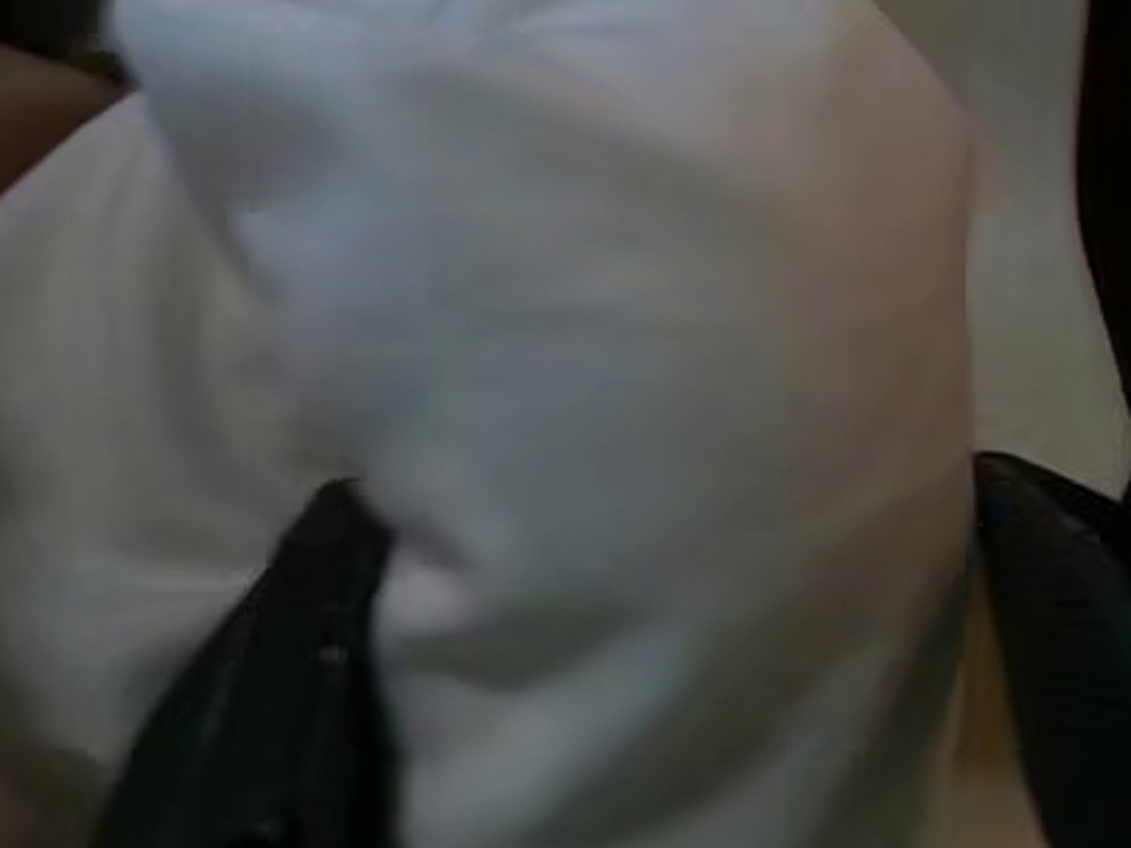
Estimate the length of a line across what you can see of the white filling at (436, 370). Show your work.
Actual size ≈ 9.5 cm
Opposite edges: (80, 129), (940, 711)
Size in the image = √((940 - 80)² + (711 - 129)²) = 1038 px
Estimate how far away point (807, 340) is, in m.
0.077
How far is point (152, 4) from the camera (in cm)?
8.1
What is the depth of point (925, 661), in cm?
9.3
